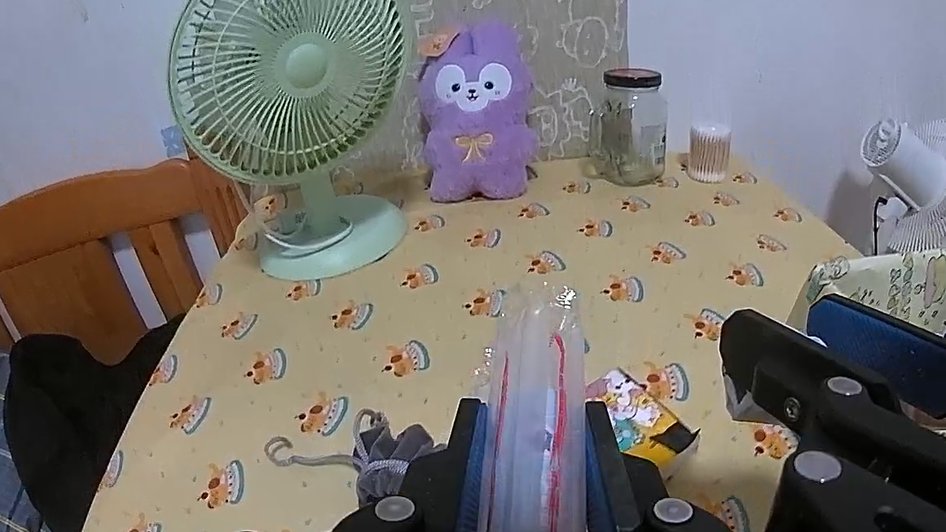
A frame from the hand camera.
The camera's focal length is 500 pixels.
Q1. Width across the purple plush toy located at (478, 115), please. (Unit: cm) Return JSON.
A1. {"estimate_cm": 13.0}

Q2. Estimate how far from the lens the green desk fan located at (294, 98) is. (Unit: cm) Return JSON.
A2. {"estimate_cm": 34.2}

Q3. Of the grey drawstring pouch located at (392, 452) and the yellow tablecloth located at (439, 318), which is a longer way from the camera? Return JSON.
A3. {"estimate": "yellow tablecloth"}

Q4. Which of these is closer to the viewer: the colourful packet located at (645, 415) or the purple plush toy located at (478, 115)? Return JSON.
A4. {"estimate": "colourful packet"}

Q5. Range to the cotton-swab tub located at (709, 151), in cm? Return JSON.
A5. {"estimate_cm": 60.7}

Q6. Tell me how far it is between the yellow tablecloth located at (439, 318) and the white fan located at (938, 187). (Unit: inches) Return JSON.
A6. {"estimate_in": 31.4}

